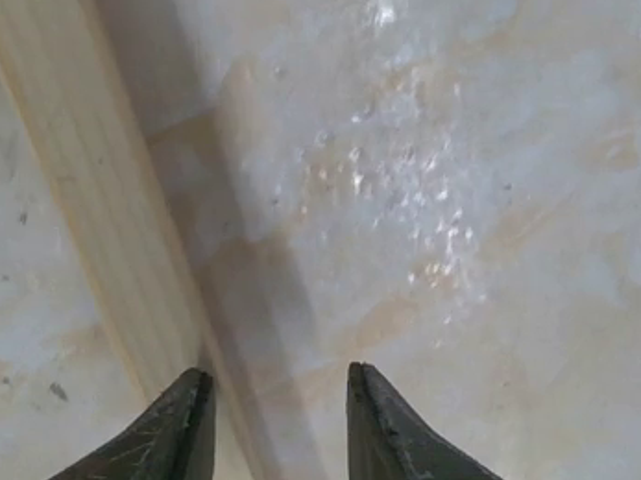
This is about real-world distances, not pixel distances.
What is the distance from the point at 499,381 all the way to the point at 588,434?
2.9 centimetres

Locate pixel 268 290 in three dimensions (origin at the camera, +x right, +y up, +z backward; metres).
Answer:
(-0.011, -0.011, -0.168)

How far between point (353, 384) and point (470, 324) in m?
0.053

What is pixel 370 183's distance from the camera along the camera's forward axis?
16.4 centimetres

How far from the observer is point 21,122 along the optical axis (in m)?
0.149

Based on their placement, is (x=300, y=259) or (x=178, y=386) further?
(x=300, y=259)

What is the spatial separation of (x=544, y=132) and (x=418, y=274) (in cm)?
3.9

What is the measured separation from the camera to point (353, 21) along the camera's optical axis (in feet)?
0.501

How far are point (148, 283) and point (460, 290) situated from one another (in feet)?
0.219

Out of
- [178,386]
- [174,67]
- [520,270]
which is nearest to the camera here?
[178,386]

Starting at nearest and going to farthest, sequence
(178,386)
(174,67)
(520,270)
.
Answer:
(178,386)
(174,67)
(520,270)

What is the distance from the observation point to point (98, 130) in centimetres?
15.1

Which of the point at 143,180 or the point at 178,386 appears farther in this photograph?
the point at 143,180

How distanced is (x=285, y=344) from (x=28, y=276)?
55 millimetres

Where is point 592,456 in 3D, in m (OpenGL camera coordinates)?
(0.066, -0.053, -0.195)

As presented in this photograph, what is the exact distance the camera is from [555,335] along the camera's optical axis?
0.182 m

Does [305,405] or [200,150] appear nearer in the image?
[200,150]

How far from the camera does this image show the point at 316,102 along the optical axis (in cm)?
15.7

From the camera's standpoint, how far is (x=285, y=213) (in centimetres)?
16.3

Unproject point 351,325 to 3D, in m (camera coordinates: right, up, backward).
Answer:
(0.007, -0.019, -0.174)

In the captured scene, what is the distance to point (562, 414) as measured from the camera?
0.621 feet

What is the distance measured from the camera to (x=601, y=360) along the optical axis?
0.611 ft
